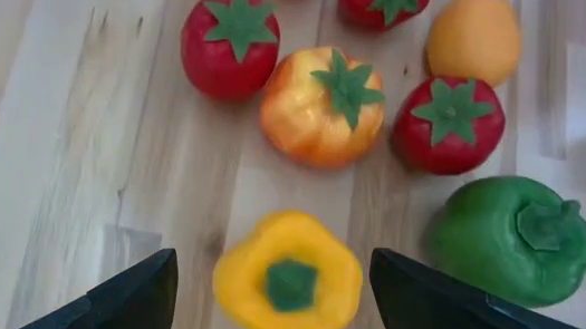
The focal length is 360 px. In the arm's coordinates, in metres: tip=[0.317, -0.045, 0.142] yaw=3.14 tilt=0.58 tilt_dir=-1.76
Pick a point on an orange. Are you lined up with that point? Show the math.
Orange: pixel (474, 37)
Where the gripper would land: (243, 274)
Offset right in the picture ≈ 0.165 m
Offset up in the picture ≈ 0.162 m
Picture right, in the arm's axes = (cos(yaw), sin(yaw)) = (cos(3.14), sin(3.14)) = (-1.000, 0.002)
Picture up, in the arm's axes = (-sin(yaw), cos(yaw)) = (-0.002, -1.000)
Move = offset right × picture right + offset up × picture up = 0.165 × (-1.000, 0.002) + 0.162 × (-0.002, -1.000) = (-0.165, -0.162) m
Target = tip + move = (0.317, -0.045) + (-0.165, -0.162) = (0.152, -0.207) m
Length of the move = √((-0.165)² + (-0.162)²) = 0.231 m
Lined up (within 0.02 m)? 0.231 ≥ 0.02, so no
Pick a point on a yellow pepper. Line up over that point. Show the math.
Yellow pepper: pixel (288, 274)
Where the gripper would land: (243, 274)
Offset right in the picture ≈ 0.022 m
Offset up in the picture ≈ -0.001 m
Picture right, in the arm's axes = (cos(yaw), sin(yaw)) = (cos(3.14), sin(3.14)) = (-1.000, 0.002)
Picture up, in the arm's axes = (-sin(yaw), cos(yaw)) = (-0.002, -1.000)
Move = offset right × picture right + offset up × picture up = 0.022 × (-1.000, 0.002) + (-0.001) × (-0.002, -1.000) = (-0.022, 0.001) m
Target = tip + move = (0.317, -0.045) + (-0.022, 0.001) = (0.295, -0.044) m
Length of the move = √((-0.022)² + 0.001²) = 0.022 m
Lined up before the move (within 0.02 m)? 0.022 ≥ 0.02, so no
